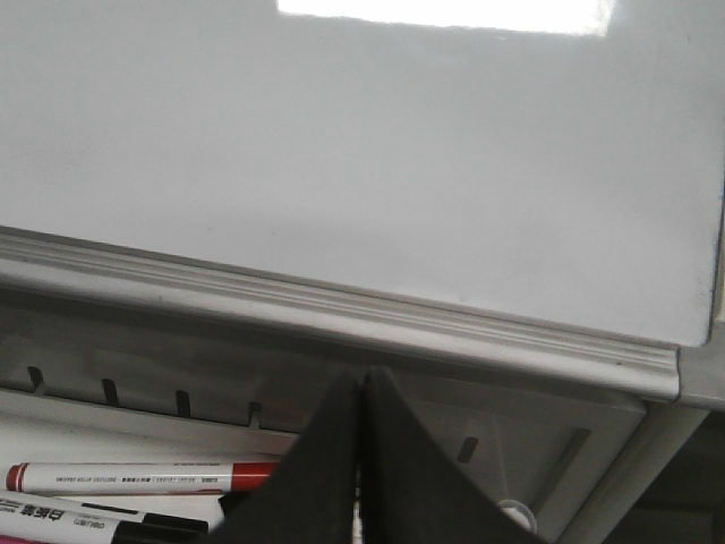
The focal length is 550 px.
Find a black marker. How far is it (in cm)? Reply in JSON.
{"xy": [92, 525], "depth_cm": 26.9}
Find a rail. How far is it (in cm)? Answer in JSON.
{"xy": [341, 307], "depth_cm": 19.9}
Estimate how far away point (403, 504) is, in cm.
6.9
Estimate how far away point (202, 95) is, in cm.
20.5
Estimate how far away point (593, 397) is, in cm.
20.8
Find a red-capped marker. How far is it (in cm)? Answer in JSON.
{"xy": [137, 477], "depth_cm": 28.6}
